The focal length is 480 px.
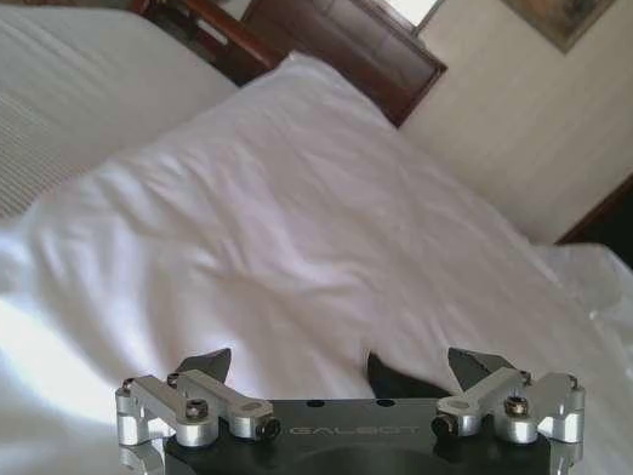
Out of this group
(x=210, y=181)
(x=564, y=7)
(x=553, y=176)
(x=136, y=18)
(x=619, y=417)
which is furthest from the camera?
(x=553, y=176)

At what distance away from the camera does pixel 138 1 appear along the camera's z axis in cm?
141.1

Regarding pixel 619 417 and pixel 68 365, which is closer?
pixel 68 365

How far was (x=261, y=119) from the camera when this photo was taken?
30.54 inches

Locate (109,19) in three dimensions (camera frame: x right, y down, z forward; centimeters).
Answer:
(-51.9, -54.6, 120.6)

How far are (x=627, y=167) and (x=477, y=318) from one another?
336.1 centimetres

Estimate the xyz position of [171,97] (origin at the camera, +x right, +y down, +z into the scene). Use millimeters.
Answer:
(-322, -311, 1068)

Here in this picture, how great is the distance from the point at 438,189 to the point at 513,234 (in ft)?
1.464

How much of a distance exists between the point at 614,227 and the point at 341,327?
141.74 inches

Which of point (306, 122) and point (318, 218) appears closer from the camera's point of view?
point (318, 218)

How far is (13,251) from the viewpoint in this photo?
287mm

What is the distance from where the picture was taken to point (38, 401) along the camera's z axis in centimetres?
22.8

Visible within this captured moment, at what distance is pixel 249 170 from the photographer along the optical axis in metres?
0.558

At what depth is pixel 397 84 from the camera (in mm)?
2885

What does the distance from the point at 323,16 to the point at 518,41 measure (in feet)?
4.318

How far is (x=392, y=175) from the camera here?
937mm

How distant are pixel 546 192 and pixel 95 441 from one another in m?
3.731

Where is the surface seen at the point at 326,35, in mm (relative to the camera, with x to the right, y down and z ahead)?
(61, -1181, 2824)

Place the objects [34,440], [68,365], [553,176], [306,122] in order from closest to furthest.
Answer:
[34,440] < [68,365] < [306,122] < [553,176]

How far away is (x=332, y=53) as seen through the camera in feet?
9.382

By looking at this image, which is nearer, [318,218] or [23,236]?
[23,236]

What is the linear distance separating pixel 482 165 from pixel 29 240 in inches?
137.43

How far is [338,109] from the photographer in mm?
1191
